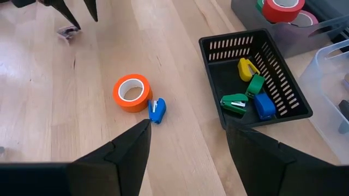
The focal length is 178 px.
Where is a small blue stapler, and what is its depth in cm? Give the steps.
Position in the image: (156, 111)
Edge pixels: (156, 100), (158, 124)
Apparent size = √((158 − 156)² + (124 − 100)²) = 24 px
Actual size ≈ 3.8 cm
Distance = focal length × actual size ÷ apparent size = 178 × 3.8 ÷ 24 = 28.2 cm
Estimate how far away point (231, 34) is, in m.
0.286
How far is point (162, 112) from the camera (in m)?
0.275
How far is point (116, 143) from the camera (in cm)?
7.2
